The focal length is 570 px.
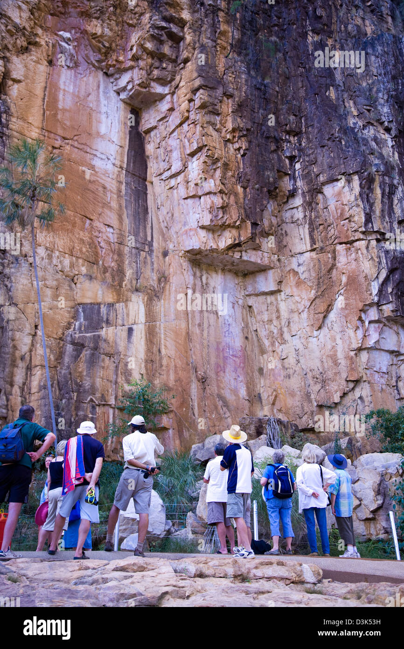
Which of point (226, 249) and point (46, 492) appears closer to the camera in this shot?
point (46, 492)

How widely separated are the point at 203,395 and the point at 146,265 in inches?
197

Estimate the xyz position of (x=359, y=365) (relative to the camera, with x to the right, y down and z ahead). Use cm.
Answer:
(527, 138, 1902)

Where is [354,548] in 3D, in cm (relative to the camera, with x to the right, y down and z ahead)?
(232, 341, 866)

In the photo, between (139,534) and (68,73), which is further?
(68,73)

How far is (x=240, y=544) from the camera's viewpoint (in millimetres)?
7020

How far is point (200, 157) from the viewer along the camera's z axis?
19781 mm

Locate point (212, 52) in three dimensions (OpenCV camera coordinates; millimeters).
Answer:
(364, -9873, 20609)

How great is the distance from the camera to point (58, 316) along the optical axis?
17719 mm

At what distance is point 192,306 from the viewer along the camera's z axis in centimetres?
2008

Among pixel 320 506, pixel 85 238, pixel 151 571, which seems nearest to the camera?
pixel 151 571

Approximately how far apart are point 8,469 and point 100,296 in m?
12.6

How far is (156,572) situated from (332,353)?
48.8 feet

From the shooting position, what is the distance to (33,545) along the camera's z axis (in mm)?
11102

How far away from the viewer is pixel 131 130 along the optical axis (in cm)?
2164

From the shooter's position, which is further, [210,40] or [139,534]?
[210,40]

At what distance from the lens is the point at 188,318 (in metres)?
19.8

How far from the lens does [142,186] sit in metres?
21.2

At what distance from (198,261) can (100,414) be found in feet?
21.6

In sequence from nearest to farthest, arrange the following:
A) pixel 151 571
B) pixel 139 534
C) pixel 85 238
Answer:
pixel 151 571 < pixel 139 534 < pixel 85 238

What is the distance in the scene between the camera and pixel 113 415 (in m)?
17.8

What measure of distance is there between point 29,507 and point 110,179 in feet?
38.2

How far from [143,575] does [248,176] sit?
1702 cm
